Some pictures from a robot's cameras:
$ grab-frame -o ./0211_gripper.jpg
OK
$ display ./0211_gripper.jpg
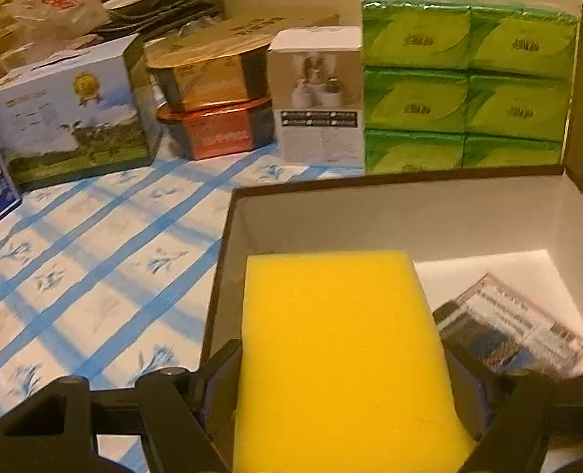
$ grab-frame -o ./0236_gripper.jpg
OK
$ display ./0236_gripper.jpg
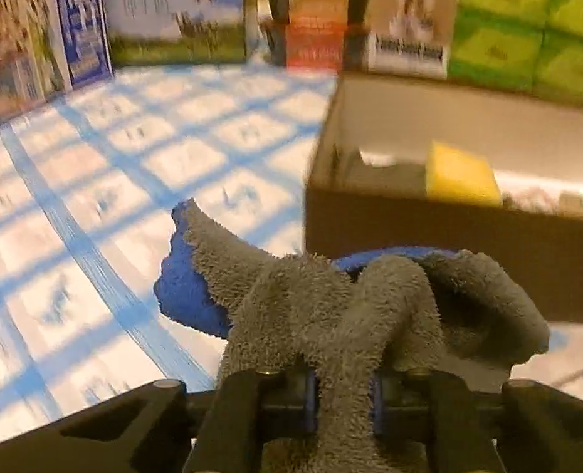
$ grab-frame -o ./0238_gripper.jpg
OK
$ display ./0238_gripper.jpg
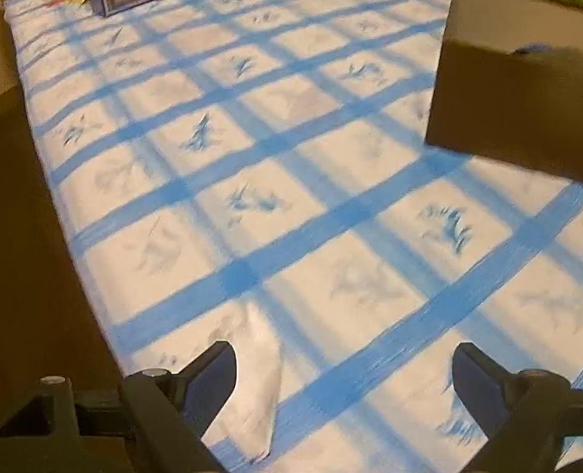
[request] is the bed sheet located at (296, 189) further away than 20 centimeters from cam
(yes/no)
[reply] Yes.
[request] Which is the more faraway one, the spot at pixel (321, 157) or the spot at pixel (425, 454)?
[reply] spot at pixel (321, 157)
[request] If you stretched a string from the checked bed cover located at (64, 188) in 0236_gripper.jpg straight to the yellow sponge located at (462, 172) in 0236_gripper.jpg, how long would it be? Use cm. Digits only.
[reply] 45.6
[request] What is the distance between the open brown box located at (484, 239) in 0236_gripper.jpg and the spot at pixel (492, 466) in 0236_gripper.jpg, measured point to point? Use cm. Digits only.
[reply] 27.9
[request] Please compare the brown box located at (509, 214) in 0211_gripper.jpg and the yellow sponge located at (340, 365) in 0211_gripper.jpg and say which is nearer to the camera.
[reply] yellow sponge
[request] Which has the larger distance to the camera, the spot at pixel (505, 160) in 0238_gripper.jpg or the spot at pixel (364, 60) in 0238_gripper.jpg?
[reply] spot at pixel (364, 60) in 0238_gripper.jpg
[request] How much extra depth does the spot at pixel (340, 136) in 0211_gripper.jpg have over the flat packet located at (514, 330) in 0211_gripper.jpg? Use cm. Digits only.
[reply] 24.1
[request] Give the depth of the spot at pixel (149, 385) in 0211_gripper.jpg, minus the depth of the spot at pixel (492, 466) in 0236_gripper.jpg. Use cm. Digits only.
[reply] 3.6
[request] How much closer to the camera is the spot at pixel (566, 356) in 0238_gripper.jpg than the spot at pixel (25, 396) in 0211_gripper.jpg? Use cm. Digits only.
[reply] 12.8
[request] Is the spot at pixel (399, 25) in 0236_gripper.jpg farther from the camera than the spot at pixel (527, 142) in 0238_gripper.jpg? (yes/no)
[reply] Yes.
